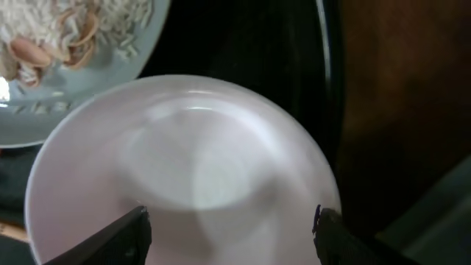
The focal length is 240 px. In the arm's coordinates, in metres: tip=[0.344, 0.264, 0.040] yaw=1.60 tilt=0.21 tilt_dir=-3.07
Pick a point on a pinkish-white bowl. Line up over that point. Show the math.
Pinkish-white bowl: at (185, 169)
Spot straight below the gripper: (234, 179)
Error right in the picture ~ -0.027 m
Error up in the picture ~ 0.005 m
Picture right, in the arm's axes = (cos(yaw), sin(yaw)) = (cos(1.60), sin(1.60)) = (-0.029, 1.000)
Picture up, in the arm's axes = (-sin(yaw), cos(yaw)) = (-1.000, -0.029)
Move = error right * picture right + error up * picture up = -0.027 * (-0.029, 1.000) + 0.005 * (-1.000, -0.029) = (-0.004, -0.027) m
Target = tip + move = (0.344, 0.264) + (-0.004, -0.027) = (0.340, 0.237) m
Distance to move = sqrt((-0.004)**2 + (-0.027)**2) = 0.027 m
Lined up already (within 0.02 m)? 0.027 >= 0.02, so no
